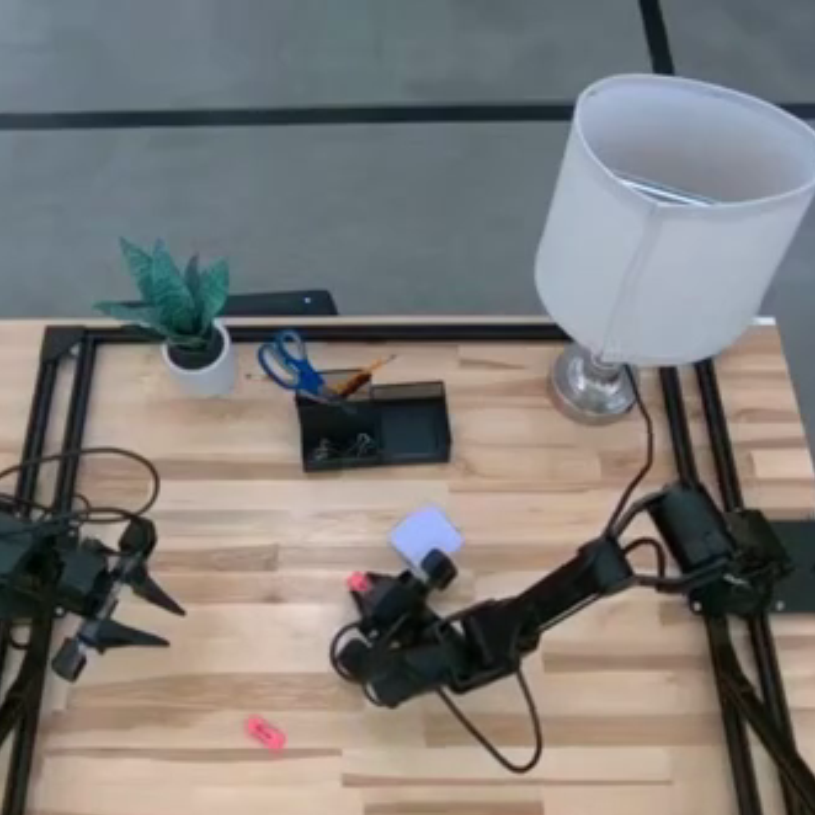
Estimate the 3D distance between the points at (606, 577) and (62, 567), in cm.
56.0
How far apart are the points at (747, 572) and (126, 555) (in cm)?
70.1
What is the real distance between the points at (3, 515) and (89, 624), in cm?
14.4
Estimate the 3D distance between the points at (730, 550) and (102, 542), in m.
0.609
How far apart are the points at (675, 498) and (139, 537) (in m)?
0.557
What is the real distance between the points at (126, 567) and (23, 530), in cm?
12.9
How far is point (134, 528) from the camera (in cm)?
87.3
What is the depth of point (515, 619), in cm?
80.7
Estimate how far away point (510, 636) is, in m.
0.811
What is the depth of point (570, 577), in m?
0.742
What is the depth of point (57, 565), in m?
0.843
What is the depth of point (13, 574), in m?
0.802
